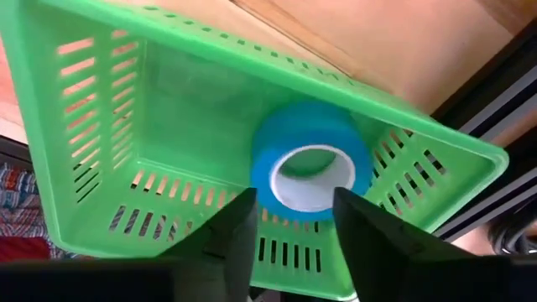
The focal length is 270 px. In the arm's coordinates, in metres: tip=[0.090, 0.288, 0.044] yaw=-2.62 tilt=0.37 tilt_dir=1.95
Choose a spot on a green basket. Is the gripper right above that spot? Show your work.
Green basket: at (148, 100)
Going straight down, the gripper lands at: (297, 128)
Gap right in the picture ~ -0.077 m
Gap up in the picture ~ 0.015 m
Picture right, in the arm's axes = (cos(yaw), sin(yaw)) = (cos(-2.62), sin(-2.62)) = (-0.867, -0.498)
Picture up, in the arm's axes = (-sin(yaw), cos(yaw)) = (0.498, -0.867)
Move = gap right * picture right + gap up * picture up = -0.077 * (-0.867, -0.498) + 0.015 * (0.498, -0.867) = (0.074, 0.025) m
New position = tip + move = (0.090, 0.288) + (0.074, 0.025) = (0.164, 0.313) m
Length of the move = sqrt(0.074**2 + 0.025**2) = 0.078 m
Lined up (within 0.02 m)? 0.078 >= 0.02, so no
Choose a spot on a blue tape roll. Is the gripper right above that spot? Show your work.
Blue tape roll: at (299, 197)
Going straight down, the gripper lands at: (297, 128)
Gap right in the picture ~ 0.002 m
Gap up in the picture ~ -0.023 m
Picture right, in the arm's axes = (cos(yaw), sin(yaw)) = (cos(-2.62), sin(-2.62)) = (-0.867, -0.498)
Picture up, in the arm's axes = (-sin(yaw), cos(yaw)) = (0.498, -0.867)
Move = gap right * picture right + gap up * picture up = 0.002 * (-0.867, -0.498) + (-0.023) * (0.498, -0.867) = (-0.013, 0.019) m
New position = tip + move = (0.090, 0.288) + (-0.013, 0.019) = (0.077, 0.307) m
Length of the move = sqrt((-0.013)**2 + 0.019**2) = 0.023 m
Lined up (within 0.02 m)? 0.023 >= 0.02, so no
